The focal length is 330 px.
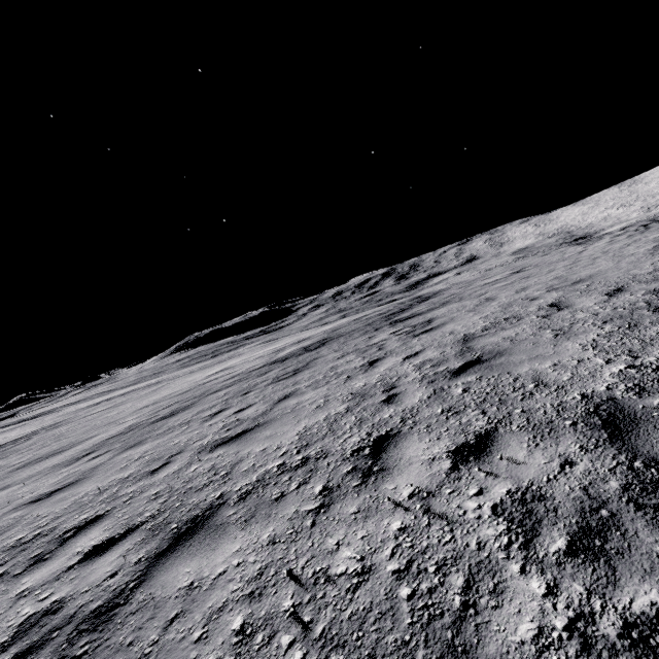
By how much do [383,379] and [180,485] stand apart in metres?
3.68

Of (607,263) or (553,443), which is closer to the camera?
(553,443)

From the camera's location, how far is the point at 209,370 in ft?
74.7

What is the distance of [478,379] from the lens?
4.62 meters

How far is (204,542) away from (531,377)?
13.4ft

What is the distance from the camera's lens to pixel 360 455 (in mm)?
3691

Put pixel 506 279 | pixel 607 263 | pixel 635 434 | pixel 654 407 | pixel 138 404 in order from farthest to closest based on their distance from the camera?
pixel 138 404
pixel 506 279
pixel 607 263
pixel 654 407
pixel 635 434

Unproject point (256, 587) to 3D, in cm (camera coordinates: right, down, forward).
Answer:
(-52, 186, 238)

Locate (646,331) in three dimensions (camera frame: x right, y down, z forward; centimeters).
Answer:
(411, 2, 427)

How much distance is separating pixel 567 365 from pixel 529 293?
6.12 meters

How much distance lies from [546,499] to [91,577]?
13.5 ft

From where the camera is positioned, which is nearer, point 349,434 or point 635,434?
point 635,434

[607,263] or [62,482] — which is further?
[607,263]

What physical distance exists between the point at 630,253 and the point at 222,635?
1354cm

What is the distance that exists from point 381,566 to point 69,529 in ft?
15.3

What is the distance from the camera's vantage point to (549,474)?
8.09 ft

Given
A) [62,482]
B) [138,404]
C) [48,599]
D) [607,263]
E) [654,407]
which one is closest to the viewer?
[654,407]

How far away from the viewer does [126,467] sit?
6.37m

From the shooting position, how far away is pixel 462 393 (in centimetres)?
434

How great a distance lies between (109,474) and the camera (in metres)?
6.36

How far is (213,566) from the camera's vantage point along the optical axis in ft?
9.02

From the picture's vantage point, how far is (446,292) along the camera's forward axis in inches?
753

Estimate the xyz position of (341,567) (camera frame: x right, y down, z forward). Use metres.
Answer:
(0.08, 1.66, 2.29)
